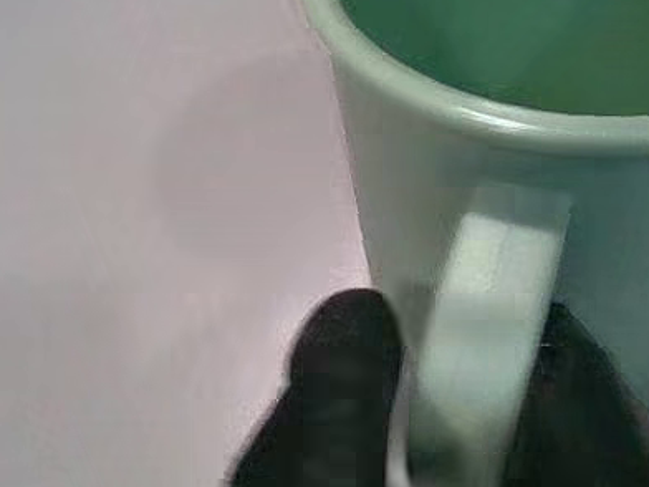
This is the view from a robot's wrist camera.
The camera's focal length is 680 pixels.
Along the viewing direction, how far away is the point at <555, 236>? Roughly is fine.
3 inches

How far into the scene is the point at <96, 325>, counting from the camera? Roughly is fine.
7 inches

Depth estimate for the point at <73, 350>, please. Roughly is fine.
6 inches

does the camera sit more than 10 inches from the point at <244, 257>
no

